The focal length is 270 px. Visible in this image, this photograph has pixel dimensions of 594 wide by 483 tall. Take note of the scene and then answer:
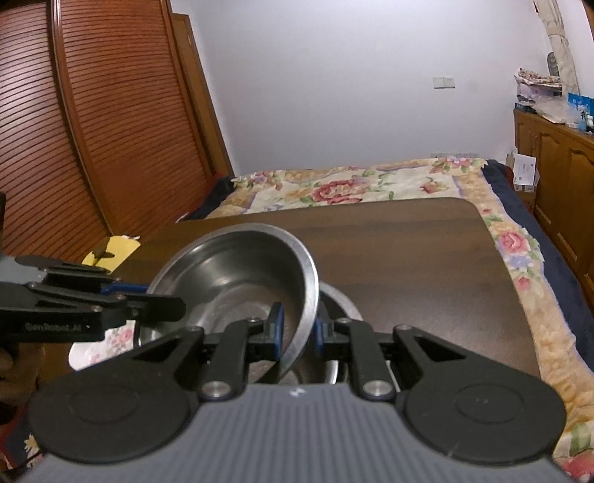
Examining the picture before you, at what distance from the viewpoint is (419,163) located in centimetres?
124.3

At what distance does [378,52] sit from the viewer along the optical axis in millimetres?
1538

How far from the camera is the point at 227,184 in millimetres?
1369

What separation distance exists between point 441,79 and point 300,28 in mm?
1088

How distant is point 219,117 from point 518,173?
7.935 feet

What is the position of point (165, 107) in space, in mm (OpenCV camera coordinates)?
(-636, -650, 1082)

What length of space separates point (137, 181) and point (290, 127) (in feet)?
4.636

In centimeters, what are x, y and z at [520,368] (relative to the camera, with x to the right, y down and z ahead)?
(17.4, 9.8, 14.6)

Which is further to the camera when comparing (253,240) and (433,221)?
(433,221)

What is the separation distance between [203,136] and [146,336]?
1379 mm

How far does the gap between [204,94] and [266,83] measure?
0.544 m

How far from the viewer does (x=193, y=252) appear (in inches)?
7.06

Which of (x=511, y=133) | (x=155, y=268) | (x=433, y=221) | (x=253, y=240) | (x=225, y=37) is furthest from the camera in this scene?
(x=225, y=37)

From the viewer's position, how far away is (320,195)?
1.203 meters

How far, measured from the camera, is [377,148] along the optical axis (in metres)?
1.952

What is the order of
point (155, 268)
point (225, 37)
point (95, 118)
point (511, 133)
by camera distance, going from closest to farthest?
point (155, 268) < point (95, 118) < point (511, 133) < point (225, 37)

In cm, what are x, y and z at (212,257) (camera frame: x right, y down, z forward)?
(-6.0, 1.0, 18.5)

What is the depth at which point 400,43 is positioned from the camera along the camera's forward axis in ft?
4.753

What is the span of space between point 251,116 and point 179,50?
105.8 centimetres

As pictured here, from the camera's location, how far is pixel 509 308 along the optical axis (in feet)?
0.643

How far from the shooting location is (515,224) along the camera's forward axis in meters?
0.685

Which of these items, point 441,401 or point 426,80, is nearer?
point 441,401

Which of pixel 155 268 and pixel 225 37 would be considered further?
pixel 225 37
